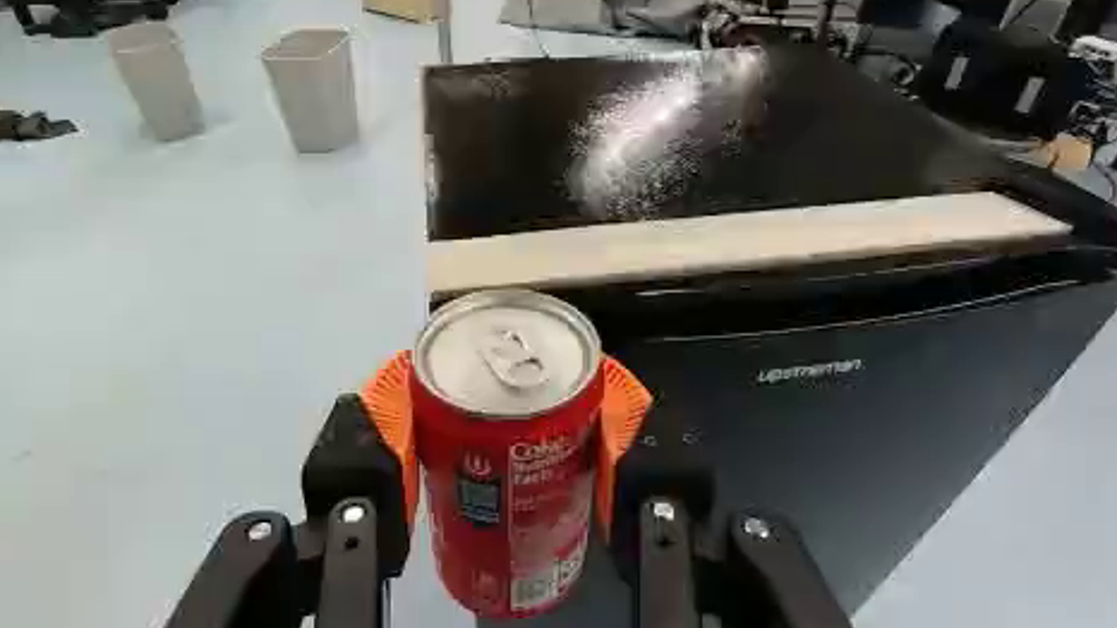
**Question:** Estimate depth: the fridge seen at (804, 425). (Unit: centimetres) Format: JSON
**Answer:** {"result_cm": 41.1}

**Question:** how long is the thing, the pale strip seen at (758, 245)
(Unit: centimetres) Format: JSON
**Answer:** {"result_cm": 43.0}

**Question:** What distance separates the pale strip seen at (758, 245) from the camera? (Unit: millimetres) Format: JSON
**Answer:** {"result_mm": 374}

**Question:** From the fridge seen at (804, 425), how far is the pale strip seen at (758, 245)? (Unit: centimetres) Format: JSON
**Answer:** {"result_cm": 14.1}

